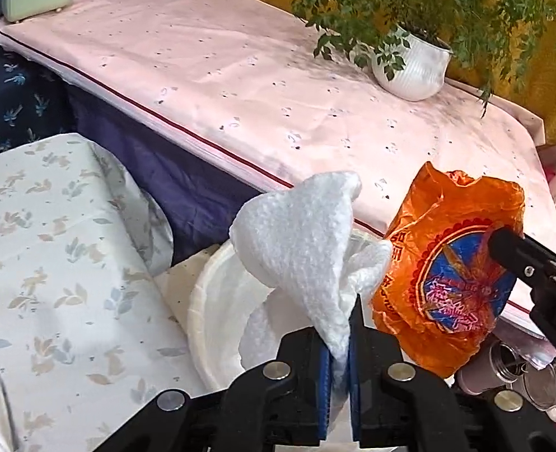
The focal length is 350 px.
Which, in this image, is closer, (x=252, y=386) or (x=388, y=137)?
(x=252, y=386)

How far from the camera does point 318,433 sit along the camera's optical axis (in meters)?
0.067

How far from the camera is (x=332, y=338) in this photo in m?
0.097

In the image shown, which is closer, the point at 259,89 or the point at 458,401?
the point at 458,401

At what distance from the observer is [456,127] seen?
24.76 inches

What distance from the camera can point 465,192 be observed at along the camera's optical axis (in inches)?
6.72

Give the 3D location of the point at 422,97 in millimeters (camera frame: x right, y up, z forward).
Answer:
(291, 268, 632)

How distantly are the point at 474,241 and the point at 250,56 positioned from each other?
563mm

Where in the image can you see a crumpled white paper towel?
(303,242)

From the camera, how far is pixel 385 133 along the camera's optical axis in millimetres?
519

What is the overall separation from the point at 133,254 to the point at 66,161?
16.9 centimetres

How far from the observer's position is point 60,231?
0.303 m

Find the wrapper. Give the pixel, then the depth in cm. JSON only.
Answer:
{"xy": [451, 282], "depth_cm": 18.0}

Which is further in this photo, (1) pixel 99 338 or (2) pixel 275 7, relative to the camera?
(2) pixel 275 7

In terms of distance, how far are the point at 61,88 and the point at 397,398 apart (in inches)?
33.79

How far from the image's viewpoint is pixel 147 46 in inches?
21.67

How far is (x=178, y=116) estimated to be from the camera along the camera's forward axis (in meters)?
0.415

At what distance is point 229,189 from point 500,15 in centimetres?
68.0

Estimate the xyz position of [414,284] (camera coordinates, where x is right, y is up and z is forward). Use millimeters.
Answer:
(80, -35, 192)

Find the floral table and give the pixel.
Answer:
(31, 242)

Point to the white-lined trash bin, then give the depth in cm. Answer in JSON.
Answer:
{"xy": [208, 298], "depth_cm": 28.8}
